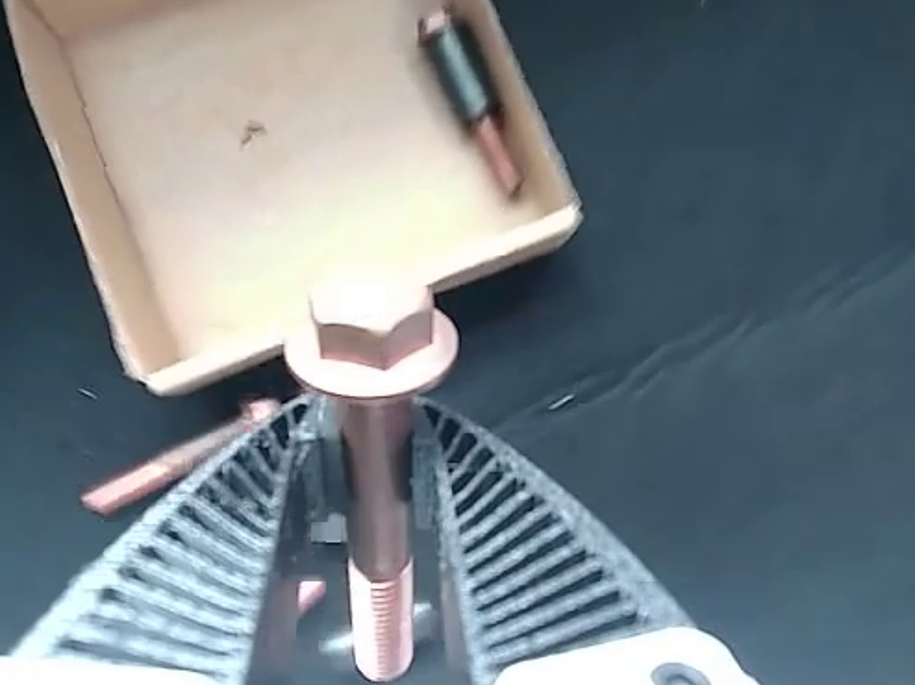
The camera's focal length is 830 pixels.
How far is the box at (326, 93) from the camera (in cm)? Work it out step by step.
Real size ≈ 16.8 cm
Edge pixels: (62, 186), (505, 31)
Size in pixels = √((505 - 62)² + (186 - 31)²) = 469 px
Distance = focal length · real size / size in pixels = 830 · 16.8 / 469 = 29.7 cm
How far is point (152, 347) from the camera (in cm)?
30.0
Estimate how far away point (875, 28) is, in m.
0.35
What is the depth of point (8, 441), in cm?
31.5
